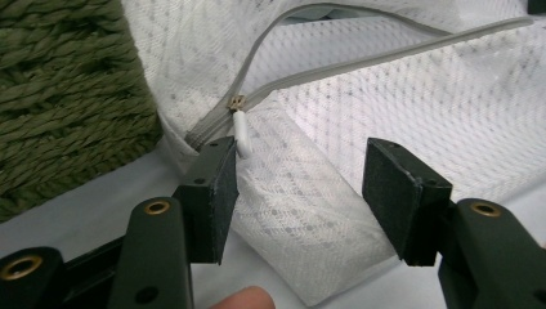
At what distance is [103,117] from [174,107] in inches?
1.09

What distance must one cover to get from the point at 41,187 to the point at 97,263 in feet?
0.169

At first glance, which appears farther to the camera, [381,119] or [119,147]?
[381,119]

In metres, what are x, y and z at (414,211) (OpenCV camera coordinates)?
(0.038, 0.015, 0.073)

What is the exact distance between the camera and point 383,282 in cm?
10.4

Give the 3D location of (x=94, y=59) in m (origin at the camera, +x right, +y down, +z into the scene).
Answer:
(-0.049, -0.026, 0.076)

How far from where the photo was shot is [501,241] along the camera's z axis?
59 millimetres

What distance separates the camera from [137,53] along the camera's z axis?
8.5cm

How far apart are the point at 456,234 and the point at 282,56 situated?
0.452 feet

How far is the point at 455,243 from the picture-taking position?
0.067m

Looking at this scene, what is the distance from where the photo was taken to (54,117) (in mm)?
79

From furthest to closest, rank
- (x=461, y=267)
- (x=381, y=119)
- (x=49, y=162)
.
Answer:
1. (x=381, y=119)
2. (x=49, y=162)
3. (x=461, y=267)

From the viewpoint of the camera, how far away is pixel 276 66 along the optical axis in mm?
168

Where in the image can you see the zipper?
(361, 61)

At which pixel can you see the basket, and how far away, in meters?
[66, 97], 0.077 meters

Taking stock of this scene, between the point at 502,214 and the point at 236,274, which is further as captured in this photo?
the point at 236,274

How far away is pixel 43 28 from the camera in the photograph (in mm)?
63

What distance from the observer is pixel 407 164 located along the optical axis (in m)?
0.082
